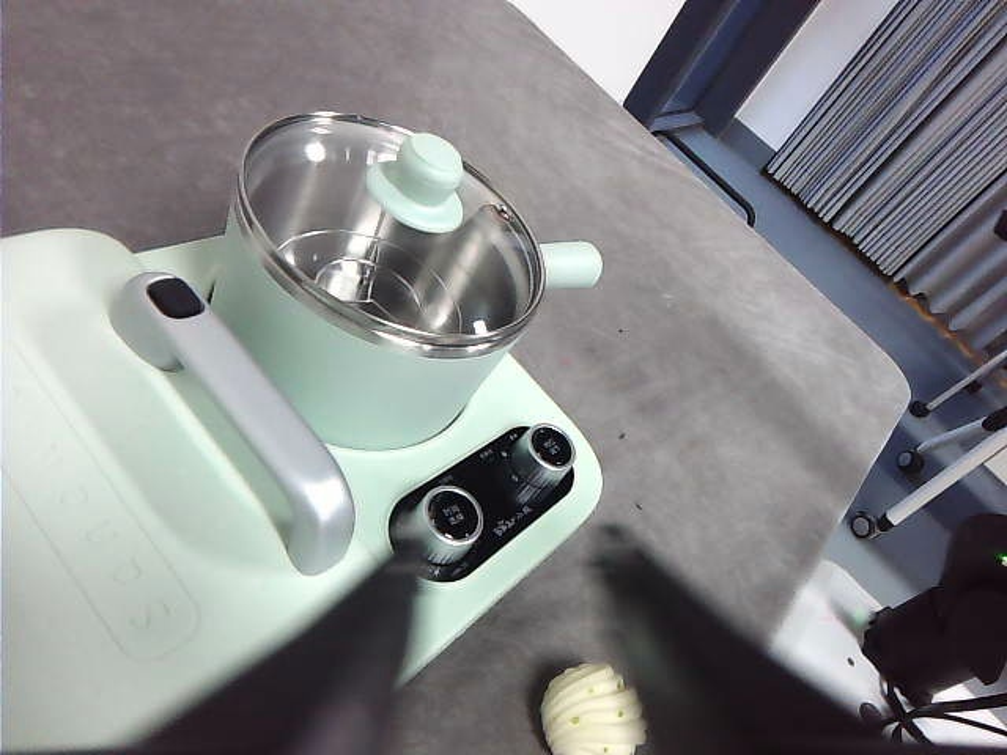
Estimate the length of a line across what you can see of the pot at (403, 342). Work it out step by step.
Physical size ~ 15.8 cm
Edge pixels: (256, 136), (488, 374)
Size in pixels = sqrt((488 - 256)**2 + (374 - 136)**2) = 332 px
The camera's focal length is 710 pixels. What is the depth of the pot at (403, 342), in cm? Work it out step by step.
Distance from the camera = focal length * physical size / size in pixels = 710 * 15.8 / 332 = 33.8 cm
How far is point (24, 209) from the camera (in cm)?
43.3
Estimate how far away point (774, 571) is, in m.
0.54
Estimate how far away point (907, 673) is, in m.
0.51
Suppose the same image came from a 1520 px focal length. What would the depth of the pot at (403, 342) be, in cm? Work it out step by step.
Distance from the camera = focal length * physical size / size in pixels = 1520 * 15.8 / 332 = 72.3 cm
